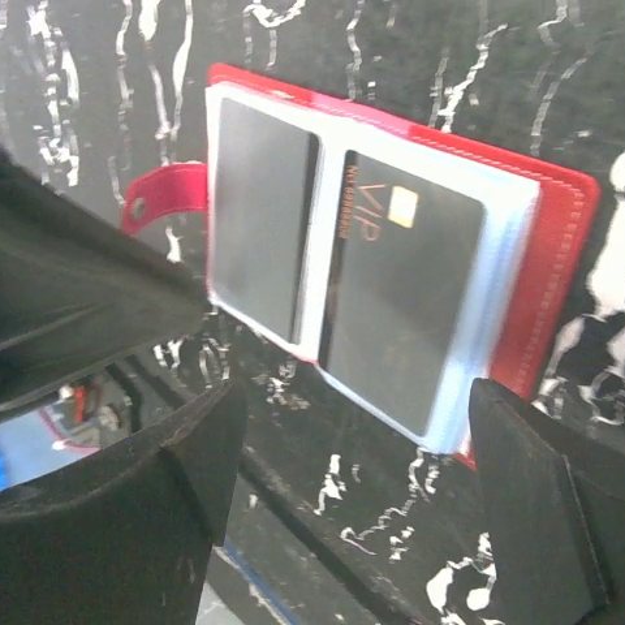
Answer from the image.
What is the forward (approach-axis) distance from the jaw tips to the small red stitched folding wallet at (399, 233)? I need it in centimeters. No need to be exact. 5 cm
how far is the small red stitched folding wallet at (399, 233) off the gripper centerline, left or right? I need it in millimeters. 13 mm to the right
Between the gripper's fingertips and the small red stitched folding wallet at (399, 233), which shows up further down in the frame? the gripper's fingertips
